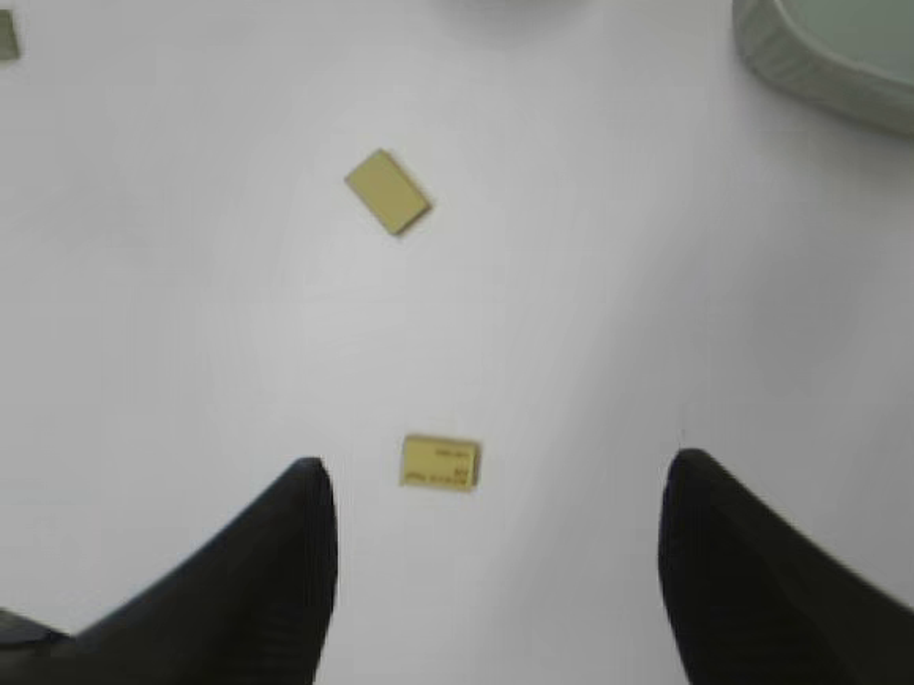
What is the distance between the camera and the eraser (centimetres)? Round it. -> 34 cm
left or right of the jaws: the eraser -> Left
